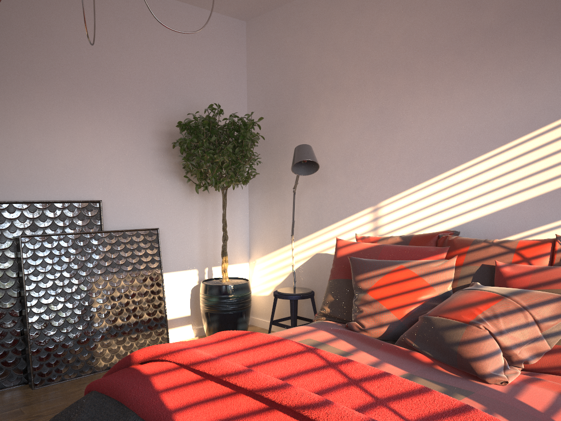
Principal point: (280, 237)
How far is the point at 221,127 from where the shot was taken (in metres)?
4.26

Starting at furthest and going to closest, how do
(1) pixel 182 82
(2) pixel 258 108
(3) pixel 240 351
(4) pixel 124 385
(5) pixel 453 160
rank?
(2) pixel 258 108 > (1) pixel 182 82 > (5) pixel 453 160 > (3) pixel 240 351 > (4) pixel 124 385

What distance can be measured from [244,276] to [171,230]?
93cm

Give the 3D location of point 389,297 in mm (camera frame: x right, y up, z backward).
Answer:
(581, -321, -2592)

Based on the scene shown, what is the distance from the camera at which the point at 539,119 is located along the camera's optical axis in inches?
109

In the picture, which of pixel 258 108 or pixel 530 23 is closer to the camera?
pixel 530 23

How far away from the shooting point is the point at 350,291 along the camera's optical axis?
9.56ft

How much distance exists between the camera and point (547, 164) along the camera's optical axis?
2753mm

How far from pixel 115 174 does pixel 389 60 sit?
223 cm

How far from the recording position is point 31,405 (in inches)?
116

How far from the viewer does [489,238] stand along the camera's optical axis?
9.90 feet

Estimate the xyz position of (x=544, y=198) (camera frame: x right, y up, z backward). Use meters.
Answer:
(1.51, 0.22, -2.77)

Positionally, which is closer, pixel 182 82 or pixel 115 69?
pixel 115 69

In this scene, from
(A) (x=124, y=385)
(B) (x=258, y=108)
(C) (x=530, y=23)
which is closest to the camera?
(A) (x=124, y=385)

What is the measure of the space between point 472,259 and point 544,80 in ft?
3.57

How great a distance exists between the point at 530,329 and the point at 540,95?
147 cm

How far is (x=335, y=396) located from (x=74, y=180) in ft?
9.11

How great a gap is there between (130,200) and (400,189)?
6.92ft

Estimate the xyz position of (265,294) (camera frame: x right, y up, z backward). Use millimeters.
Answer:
(-138, -547, -4622)

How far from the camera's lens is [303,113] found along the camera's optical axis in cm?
412

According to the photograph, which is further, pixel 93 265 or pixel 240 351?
pixel 93 265

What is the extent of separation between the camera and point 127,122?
3849 millimetres

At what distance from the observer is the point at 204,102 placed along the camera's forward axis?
4329 millimetres
